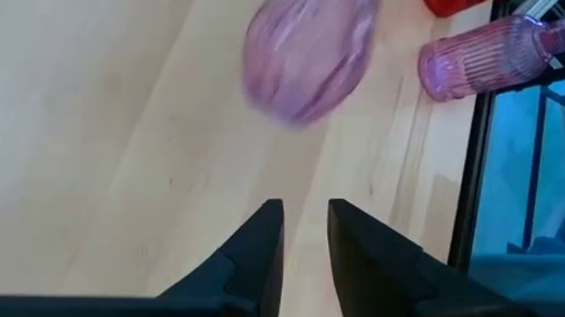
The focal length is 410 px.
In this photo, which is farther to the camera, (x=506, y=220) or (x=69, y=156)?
(x=506, y=220)

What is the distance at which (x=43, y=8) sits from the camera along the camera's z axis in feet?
0.75

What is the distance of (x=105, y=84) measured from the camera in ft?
0.81

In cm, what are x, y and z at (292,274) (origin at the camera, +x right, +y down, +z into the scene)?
(0.7, 8.8, 31.1)

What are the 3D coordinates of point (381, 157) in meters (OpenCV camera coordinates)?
(0.090, -0.001, 0.376)

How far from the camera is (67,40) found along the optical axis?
0.774 feet

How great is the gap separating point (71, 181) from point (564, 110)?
289.2 centimetres

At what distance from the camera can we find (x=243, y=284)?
6.2 cm

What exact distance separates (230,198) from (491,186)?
2011 millimetres

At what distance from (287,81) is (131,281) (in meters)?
0.16

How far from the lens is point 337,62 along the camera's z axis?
0.19m

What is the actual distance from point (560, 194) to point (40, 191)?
272.1 cm

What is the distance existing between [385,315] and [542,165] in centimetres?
261.5

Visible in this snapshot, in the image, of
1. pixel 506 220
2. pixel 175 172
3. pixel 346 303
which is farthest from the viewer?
pixel 506 220

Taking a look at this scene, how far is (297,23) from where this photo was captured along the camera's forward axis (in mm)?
180

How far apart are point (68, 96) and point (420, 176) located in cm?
31.7

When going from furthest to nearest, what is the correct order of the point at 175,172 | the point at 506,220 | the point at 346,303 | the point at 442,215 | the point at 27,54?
the point at 506,220, the point at 442,215, the point at 175,172, the point at 27,54, the point at 346,303

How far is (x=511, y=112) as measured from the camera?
216.6cm

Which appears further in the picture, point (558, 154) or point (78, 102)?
point (558, 154)

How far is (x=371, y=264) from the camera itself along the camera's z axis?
75 millimetres

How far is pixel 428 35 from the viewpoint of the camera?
43.0cm

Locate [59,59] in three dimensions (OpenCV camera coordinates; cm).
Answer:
(-13.2, -5.8, 23.3)
